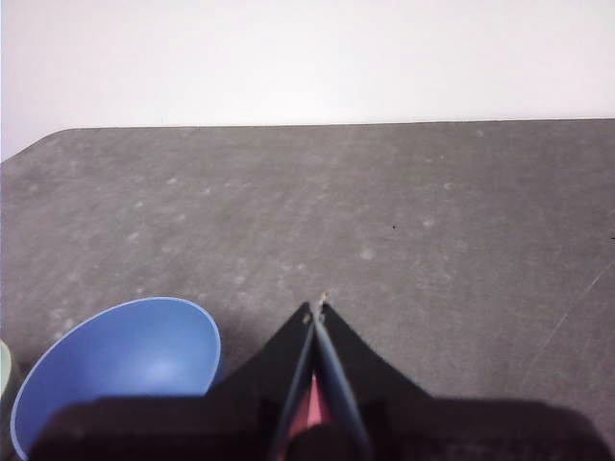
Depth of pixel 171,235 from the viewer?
approx. 57.4 centimeters
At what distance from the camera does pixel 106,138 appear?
approx. 89.1 centimeters
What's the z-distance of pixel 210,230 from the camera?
approx. 57.2 centimeters
